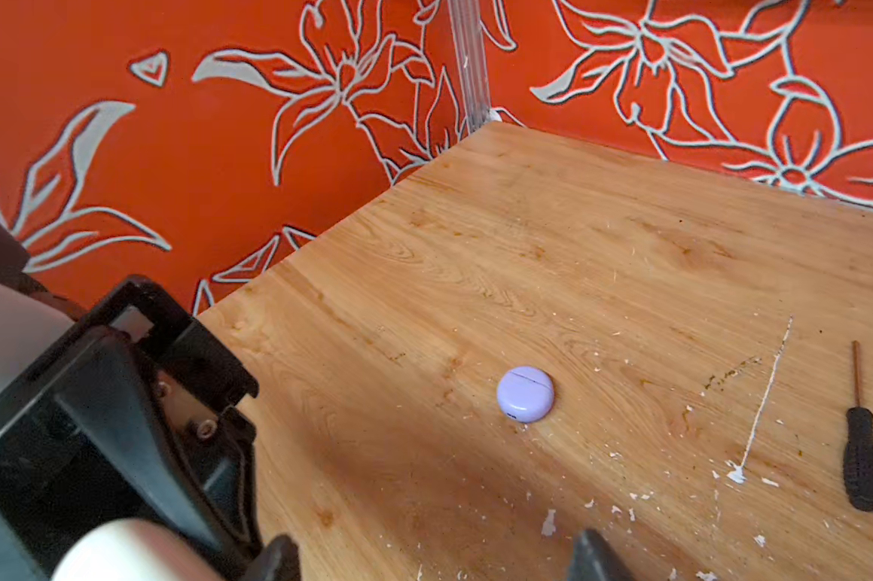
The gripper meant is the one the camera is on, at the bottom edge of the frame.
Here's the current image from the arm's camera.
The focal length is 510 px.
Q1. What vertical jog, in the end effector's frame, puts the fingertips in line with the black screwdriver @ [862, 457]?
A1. It's 17.8 cm down.

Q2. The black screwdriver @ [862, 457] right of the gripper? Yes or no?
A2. yes

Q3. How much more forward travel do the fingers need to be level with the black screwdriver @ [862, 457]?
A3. 19.2 cm from the fingertips.

